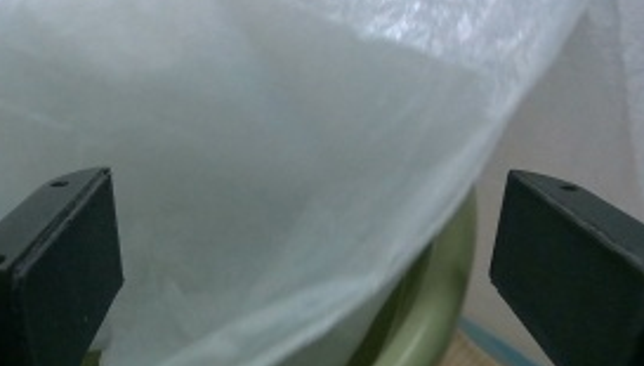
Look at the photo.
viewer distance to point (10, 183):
0.155 m
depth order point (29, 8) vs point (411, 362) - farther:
Point (29, 8)
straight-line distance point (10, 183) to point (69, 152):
0.023 m
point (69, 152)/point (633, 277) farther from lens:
Point (69, 152)
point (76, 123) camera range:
0.151 m
